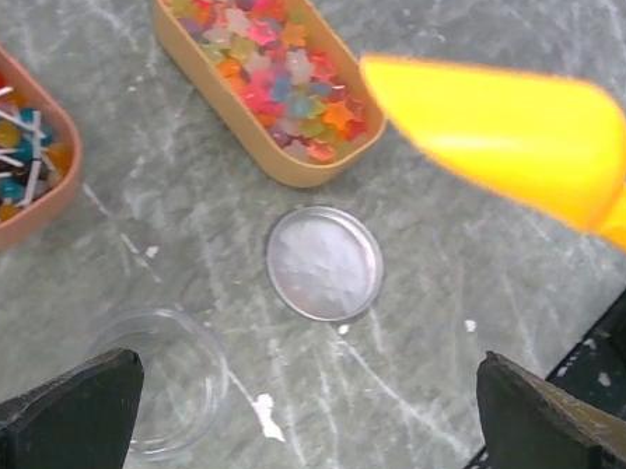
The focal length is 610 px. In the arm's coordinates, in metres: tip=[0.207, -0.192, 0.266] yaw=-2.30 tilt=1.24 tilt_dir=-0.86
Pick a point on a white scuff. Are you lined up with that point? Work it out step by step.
White scuff: pixel (263, 405)
Where the gripper would land, going straight down: (176, 442)
Error right in the picture ≈ 0.055 m
Error up in the picture ≈ 0.026 m
Picture right, in the arm's axes = (cos(yaw), sin(yaw)) = (cos(-2.30), sin(-2.30)) = (-0.666, -0.746)
Picture up, in the arm's axes = (-sin(yaw), cos(yaw)) = (0.746, -0.666)
Move = error right · picture right + error up · picture up = 0.055 · (-0.666, -0.746) + 0.026 · (0.746, -0.666) = (-0.017, -0.058) m
Target = tip + move = (0.207, -0.192) + (-0.017, -0.058) = (0.190, -0.250) m
Length of the move = √((-0.017)² + (-0.058)²) = 0.060 m
Lined up (within 0.02 m)? 0.060 ≥ 0.02, so no
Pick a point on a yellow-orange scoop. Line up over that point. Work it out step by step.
Yellow-orange scoop: pixel (527, 132)
Where the gripper would land, going straight down: (176, 442)
Error right in the picture ≈ 0.081 m
Error up in the picture ≈ 0.088 m
Picture right, in the arm's axes = (cos(yaw), sin(yaw)) = (cos(-2.30), sin(-2.30)) = (-0.666, -0.746)
Picture up, in the arm's axes = (-sin(yaw), cos(yaw)) = (0.746, -0.666)
Move = error right · picture right + error up · picture up = 0.081 · (-0.666, -0.746) + 0.088 · (0.746, -0.666) = (0.012, -0.119) m
Target = tip + move = (0.207, -0.192) + (0.012, -0.119) = (0.219, -0.311) m
Length of the move = √(0.012² + (-0.119)²) = 0.120 m
Lined up before the move (within 0.02 m)? 0.120 ≥ 0.02, so no
